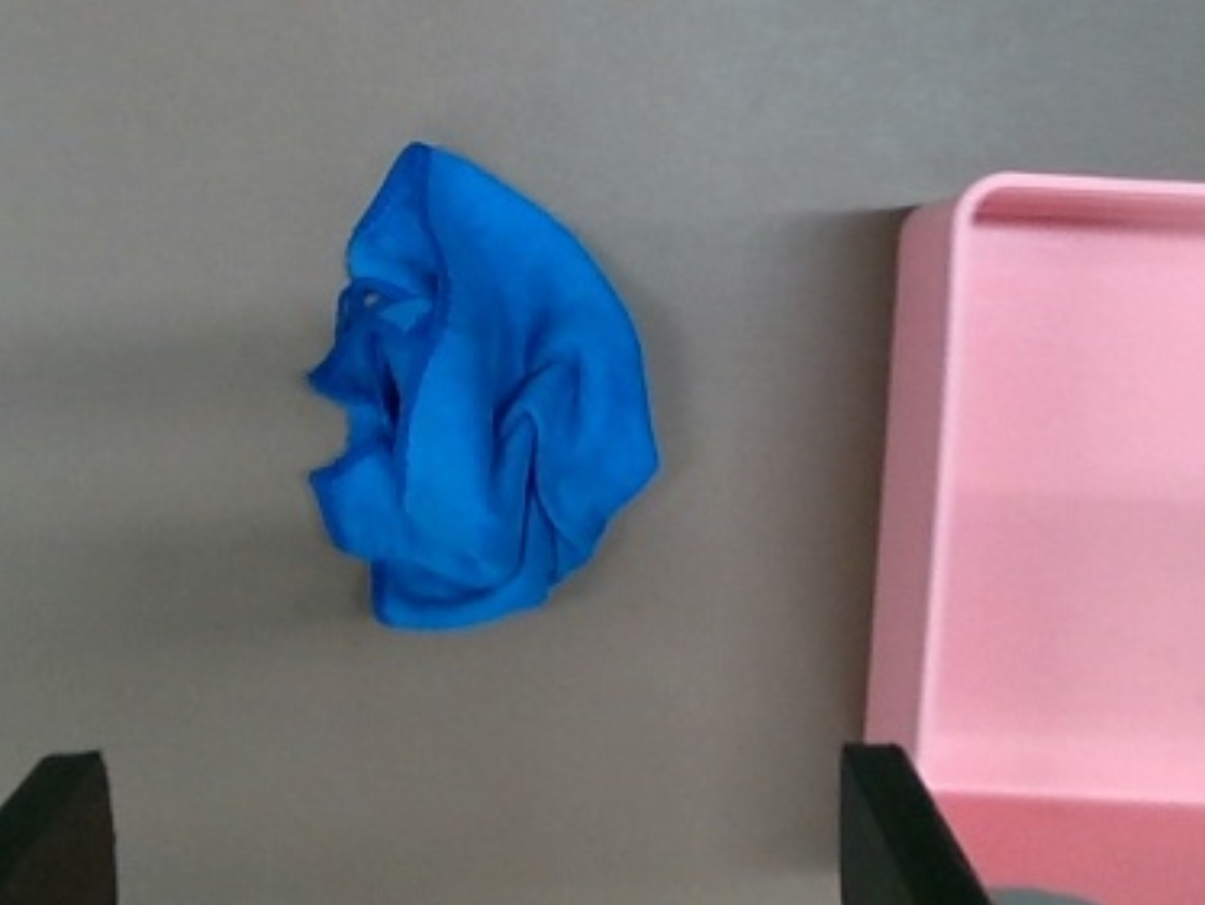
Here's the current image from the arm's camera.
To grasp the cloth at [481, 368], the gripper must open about 11.7 cm.
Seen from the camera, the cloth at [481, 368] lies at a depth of 43.2 cm.
